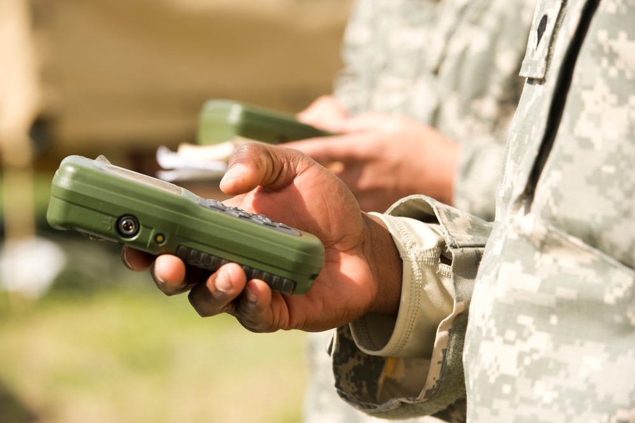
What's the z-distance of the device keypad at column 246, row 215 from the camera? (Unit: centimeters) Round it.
60
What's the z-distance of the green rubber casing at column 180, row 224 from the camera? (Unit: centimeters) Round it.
58
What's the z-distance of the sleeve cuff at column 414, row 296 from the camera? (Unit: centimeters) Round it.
65
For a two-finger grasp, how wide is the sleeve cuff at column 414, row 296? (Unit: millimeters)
82
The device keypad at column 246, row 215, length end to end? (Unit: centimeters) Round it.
6
